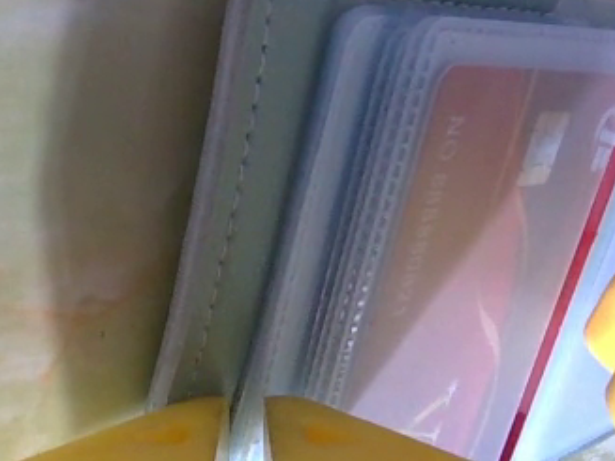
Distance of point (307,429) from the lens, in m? 0.08 m.
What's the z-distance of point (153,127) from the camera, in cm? 8 cm.
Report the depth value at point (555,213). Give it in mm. 128 mm.
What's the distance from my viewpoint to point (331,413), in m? 0.09 m.
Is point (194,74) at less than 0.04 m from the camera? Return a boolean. False
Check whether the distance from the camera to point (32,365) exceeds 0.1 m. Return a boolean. False
